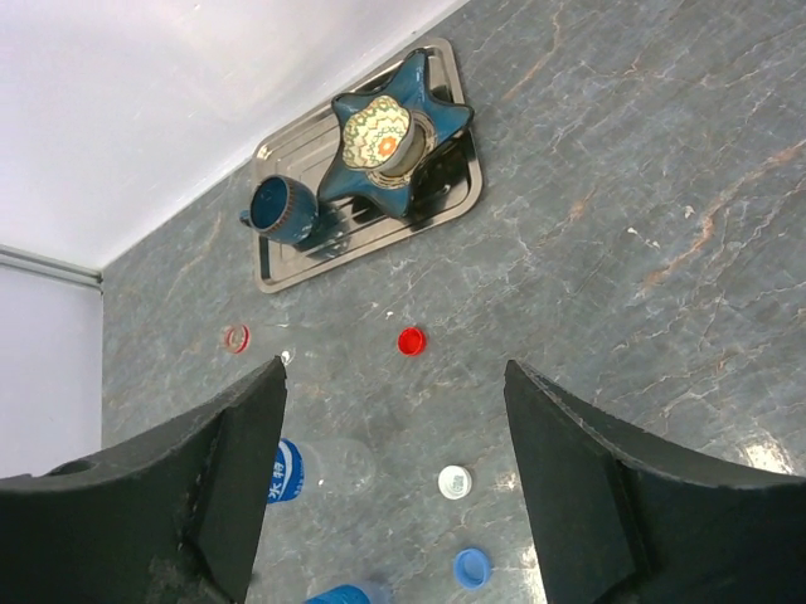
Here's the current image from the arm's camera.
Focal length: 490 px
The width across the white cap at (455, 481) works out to 0.032 metres.
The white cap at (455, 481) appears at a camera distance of 0.481 metres.
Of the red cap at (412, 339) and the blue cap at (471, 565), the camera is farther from the red cap.
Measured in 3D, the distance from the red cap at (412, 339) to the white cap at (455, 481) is 0.153 metres.
